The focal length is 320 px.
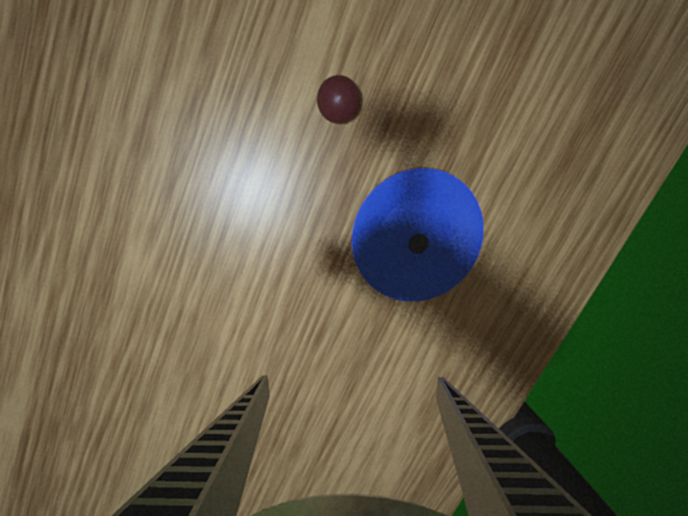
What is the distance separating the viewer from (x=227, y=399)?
0.411 metres

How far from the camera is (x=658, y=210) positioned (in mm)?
1176

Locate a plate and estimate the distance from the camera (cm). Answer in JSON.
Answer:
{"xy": [410, 215], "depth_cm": 36.9}

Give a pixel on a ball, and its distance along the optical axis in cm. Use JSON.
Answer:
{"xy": [338, 99], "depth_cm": 29.2}

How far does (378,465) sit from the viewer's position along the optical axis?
0.470 metres

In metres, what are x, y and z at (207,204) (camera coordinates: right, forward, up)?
(-0.146, 0.344, 0.057)

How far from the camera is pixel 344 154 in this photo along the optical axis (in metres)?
0.346

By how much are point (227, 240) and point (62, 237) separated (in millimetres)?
168

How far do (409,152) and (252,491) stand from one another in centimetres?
50.3

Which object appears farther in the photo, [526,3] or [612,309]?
[612,309]

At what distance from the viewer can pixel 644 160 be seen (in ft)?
1.271

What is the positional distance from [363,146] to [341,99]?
0.064 m

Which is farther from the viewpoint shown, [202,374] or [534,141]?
[202,374]

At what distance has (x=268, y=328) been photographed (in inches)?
15.40

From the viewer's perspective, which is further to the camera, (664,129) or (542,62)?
(664,129)

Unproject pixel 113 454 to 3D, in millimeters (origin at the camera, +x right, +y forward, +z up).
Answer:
(-298, 414, -254)

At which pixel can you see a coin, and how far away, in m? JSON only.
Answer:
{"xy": [418, 244], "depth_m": 0.377}

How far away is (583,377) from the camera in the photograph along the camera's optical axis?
135.0cm

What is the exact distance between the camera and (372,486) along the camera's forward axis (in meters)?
0.479

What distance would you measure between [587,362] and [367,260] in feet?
4.725
